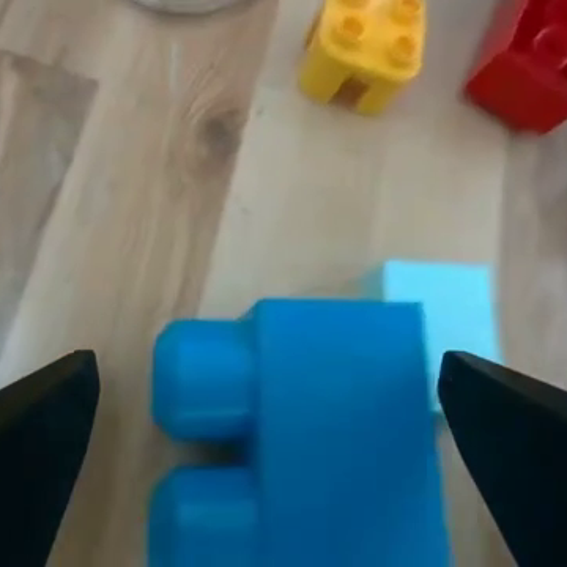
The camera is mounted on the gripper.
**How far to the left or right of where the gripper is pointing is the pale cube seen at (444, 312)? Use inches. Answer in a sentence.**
The side offset from the fingertips to the pale cube seen at (444, 312) works out to 1.8 inches to the right.

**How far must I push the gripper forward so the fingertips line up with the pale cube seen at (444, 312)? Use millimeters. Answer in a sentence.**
Ignoring sideways offset, the pale cube seen at (444, 312) is ahead of the fingertips along the gripper's pointing direction by 26 millimeters.

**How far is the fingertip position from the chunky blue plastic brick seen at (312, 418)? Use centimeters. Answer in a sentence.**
From the end effector fingertips to the chunky blue plastic brick seen at (312, 418) it is 1.2 centimeters.

